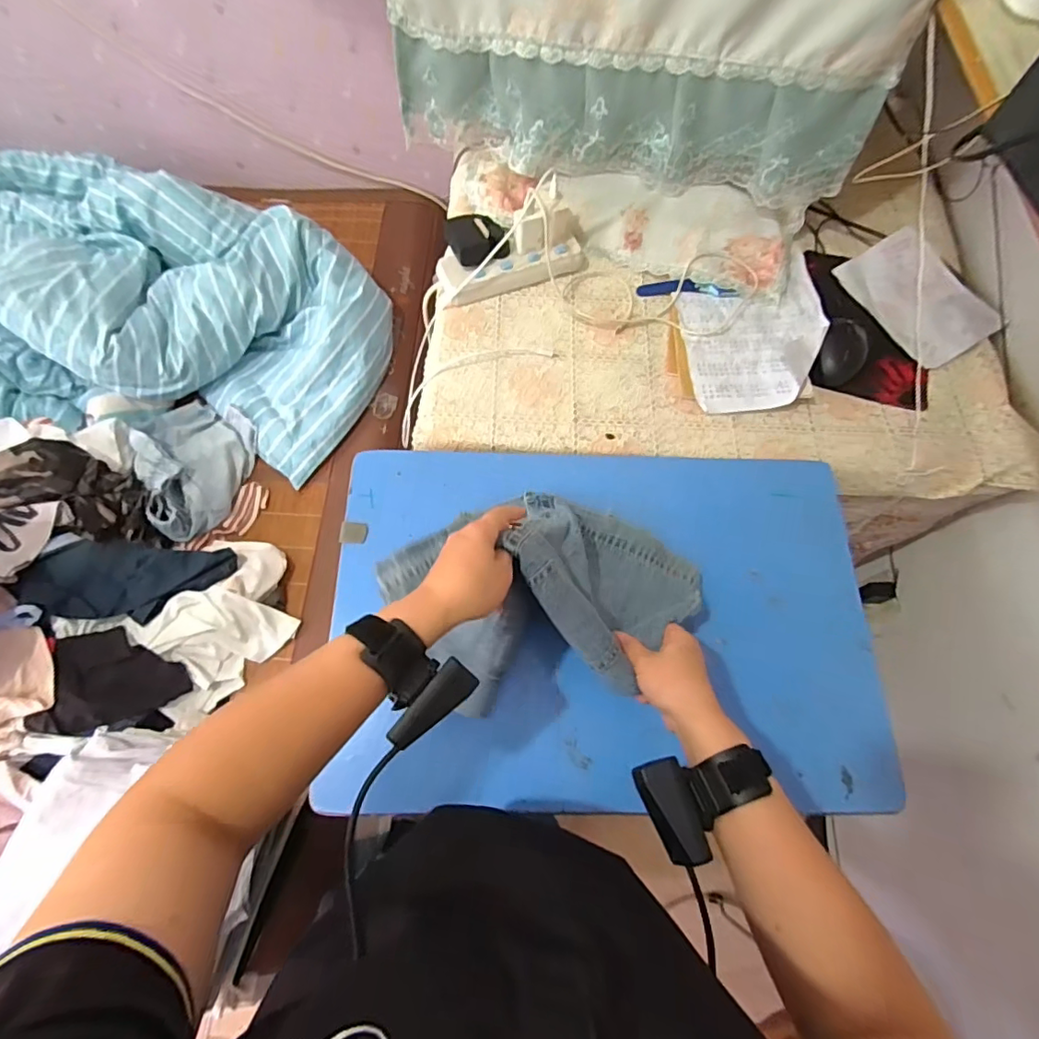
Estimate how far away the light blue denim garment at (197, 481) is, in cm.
97.0
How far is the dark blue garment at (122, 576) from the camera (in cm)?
84.2
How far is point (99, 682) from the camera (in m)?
0.769
